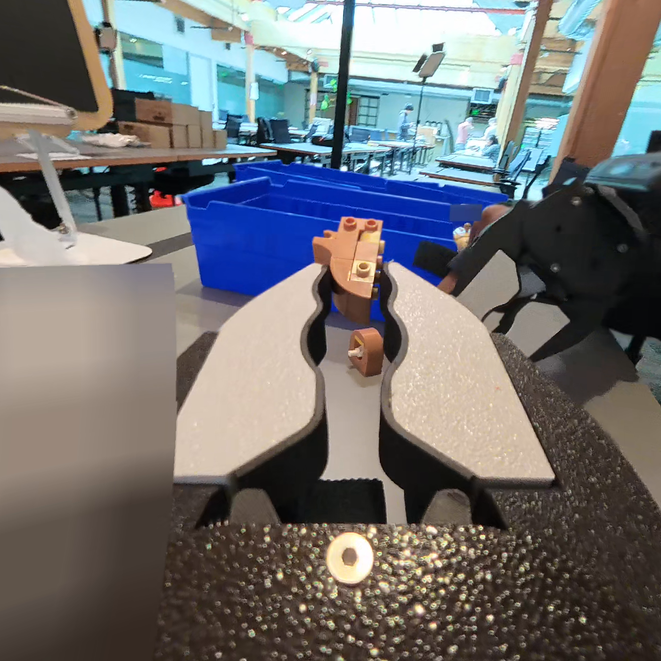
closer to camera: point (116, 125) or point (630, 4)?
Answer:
Closer: point (630, 4)
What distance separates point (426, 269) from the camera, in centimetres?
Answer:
It's about 32.5 cm away.
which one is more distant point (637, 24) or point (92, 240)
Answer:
Point (637, 24) is the farther one.
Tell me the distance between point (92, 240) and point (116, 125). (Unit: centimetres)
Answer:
~279.7 cm
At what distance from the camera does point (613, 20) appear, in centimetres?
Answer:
Close to 120.3 cm.
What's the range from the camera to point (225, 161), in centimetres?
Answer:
The depth is 297.7 cm.
